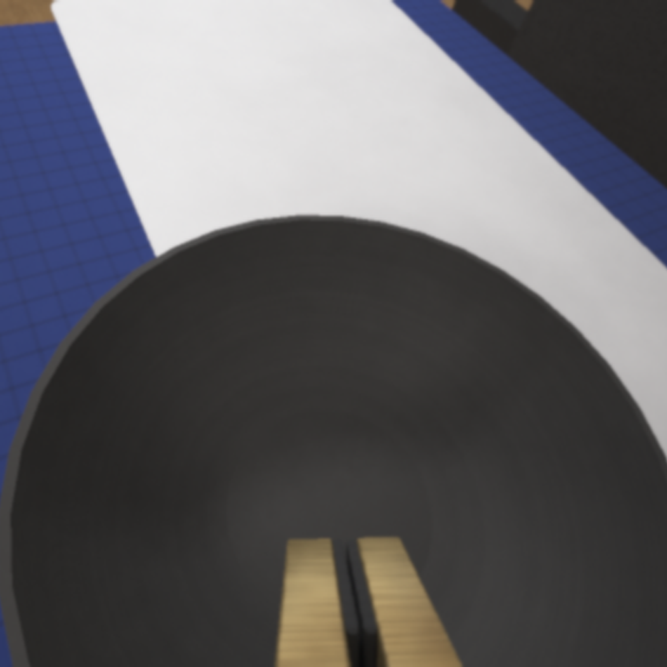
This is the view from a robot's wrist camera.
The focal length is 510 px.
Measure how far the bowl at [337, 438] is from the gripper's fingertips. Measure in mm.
110 mm
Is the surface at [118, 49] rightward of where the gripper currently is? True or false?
false
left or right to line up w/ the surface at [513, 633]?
right
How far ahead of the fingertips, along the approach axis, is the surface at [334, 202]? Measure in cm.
21.1 cm
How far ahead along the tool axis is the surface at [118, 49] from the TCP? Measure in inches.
11.1 in
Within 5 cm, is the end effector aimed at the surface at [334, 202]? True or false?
false
